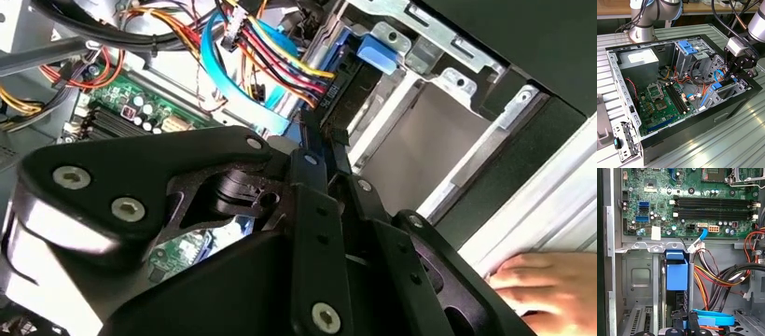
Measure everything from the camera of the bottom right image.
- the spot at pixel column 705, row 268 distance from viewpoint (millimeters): 303
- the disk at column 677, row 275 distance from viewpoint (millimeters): 170
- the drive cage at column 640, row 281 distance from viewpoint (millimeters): 317
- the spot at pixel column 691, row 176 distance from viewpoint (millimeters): 305
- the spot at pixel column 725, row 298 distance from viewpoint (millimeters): 332
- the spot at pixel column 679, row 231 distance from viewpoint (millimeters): 307
